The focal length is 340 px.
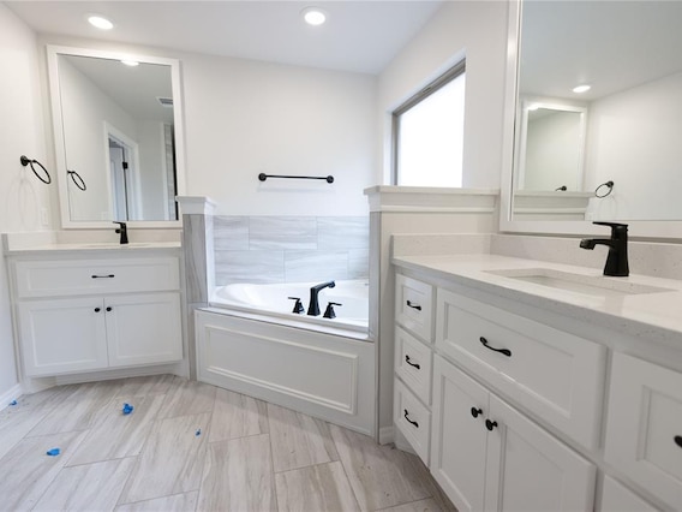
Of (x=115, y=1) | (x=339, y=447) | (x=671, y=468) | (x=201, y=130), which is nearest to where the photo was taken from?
(x=671, y=468)

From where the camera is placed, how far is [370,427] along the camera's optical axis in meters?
1.62

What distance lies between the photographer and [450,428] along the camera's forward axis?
3.60ft

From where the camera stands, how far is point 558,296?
0.71 meters

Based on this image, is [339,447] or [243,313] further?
[243,313]

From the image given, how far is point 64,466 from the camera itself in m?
1.44

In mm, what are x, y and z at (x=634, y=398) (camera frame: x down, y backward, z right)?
(236, -552, 487)

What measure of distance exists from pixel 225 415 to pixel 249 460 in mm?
412

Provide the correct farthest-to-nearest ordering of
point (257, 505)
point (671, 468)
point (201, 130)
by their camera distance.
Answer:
point (201, 130) > point (257, 505) > point (671, 468)

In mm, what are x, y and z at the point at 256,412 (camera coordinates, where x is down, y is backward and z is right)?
(851, -1840, -458)

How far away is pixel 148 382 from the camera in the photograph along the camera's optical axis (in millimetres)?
2195

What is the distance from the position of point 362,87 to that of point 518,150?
1.79 metres

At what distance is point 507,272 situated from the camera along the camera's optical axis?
1.14 meters

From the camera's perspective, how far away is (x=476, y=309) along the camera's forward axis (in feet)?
3.13

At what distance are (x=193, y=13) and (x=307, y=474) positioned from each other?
2.61m

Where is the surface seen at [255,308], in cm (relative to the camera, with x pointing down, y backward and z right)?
(31, -200, -51)

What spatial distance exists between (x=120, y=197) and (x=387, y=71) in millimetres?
2295

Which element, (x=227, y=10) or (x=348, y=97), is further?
(x=348, y=97)

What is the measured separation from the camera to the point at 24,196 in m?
2.13

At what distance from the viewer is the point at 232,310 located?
2045 mm

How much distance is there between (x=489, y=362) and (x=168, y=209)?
249 cm

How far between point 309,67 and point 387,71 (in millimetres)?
639

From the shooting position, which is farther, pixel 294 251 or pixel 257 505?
pixel 294 251
